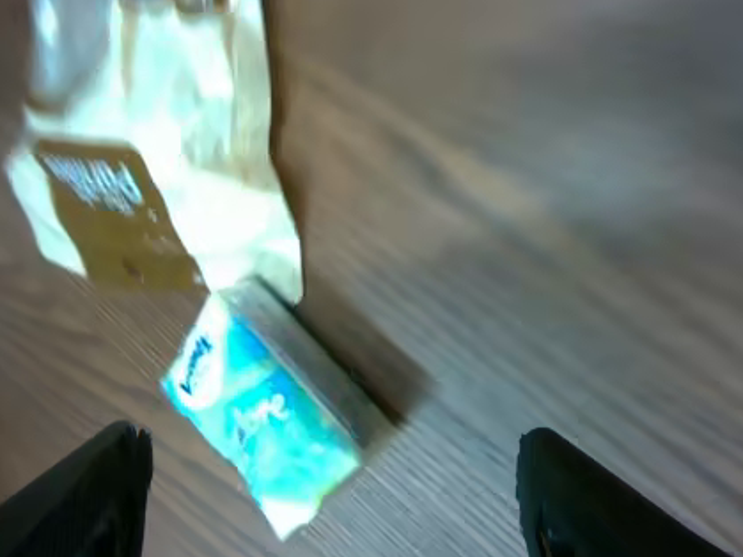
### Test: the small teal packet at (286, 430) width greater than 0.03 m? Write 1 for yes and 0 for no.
1

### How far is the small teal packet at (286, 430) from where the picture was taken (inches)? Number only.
7.0

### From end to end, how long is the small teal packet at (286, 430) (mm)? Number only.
71

